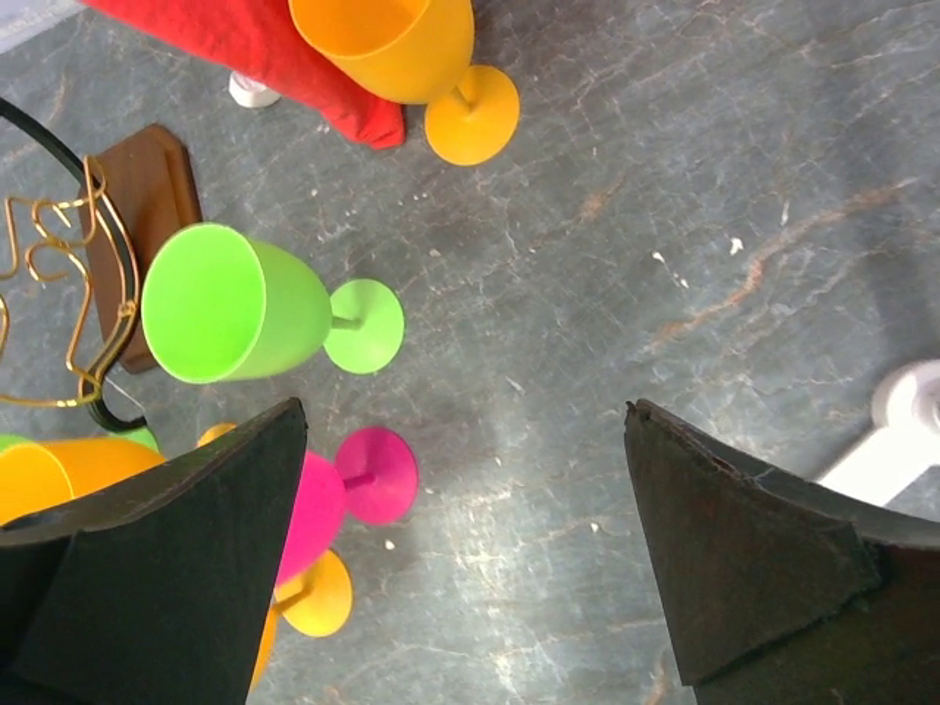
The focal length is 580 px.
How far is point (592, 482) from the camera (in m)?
0.389
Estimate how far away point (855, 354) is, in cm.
33.8
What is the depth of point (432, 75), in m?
0.306
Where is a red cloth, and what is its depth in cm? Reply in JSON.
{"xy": [253, 37], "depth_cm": 30.8}
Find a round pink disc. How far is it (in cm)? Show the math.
Location: (376, 451)
Opposite edges: (366, 428), (390, 521)
Span in pixels = sqrt((390 - 366)^2 + (521 - 428)^2) = 96 px
True span: about 7.4 cm
Depth = focal length * true span / span in pixels = 580 * 7.4 / 96 = 44.7 cm
